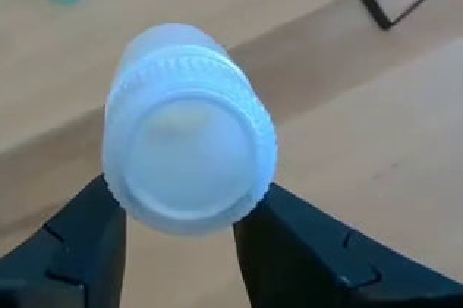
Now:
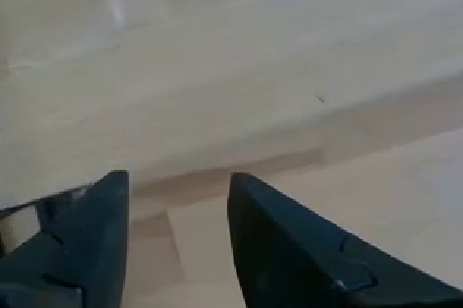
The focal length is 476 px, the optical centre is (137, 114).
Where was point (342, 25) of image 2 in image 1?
[100, 56]
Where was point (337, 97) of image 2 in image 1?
[103, 98]
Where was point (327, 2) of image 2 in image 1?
[90, 43]
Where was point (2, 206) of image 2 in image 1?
out of view
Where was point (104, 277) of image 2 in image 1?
on the gripper
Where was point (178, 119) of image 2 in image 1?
[3, 126]
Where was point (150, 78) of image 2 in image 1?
out of view
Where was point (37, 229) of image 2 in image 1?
out of view
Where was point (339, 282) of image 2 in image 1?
on the gripper
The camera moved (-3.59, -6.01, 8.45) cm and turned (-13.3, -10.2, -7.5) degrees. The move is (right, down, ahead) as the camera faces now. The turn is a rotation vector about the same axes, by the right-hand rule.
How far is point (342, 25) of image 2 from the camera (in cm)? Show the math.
Match in image 1: (100, 56)
Lens distortion: small
With the camera's turn undone = (100, 56) rotated by (13.3, 10.2, 7.5) degrees = (201, -61)
Disparity in x = 201 − 342 = -141 px
Pixels from centre = 201 − 137 = 64 px
Depth = (focal length × move right − pixels from centre × move ahead) / disparity = (476 × (-3.59) − 64 × 8.45) / (-141) = (-1708.84 − 540.8) / (-141) = -2249.64 / (-141) = 16.0 cm
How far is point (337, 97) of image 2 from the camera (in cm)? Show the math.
Match in image 1: (103, 98)
Lens distortion: small
With the camera's turn undone = (103, 98) rotated by (13.3, 10.2, 7.5) degrees = (198, -15)
Disparity in x = 198 − 337 = -139 px
Pixels from centre = 198 − 137 = 61 px
Depth = (focal length × move right − pixels from centre × move ahead) / disparity = (476 × (-3.59) − 61 × 8.45) / (-139) = (-1708.84 − 515.45) / (-139) = -2224.29 / (-139) = 16.0 cm
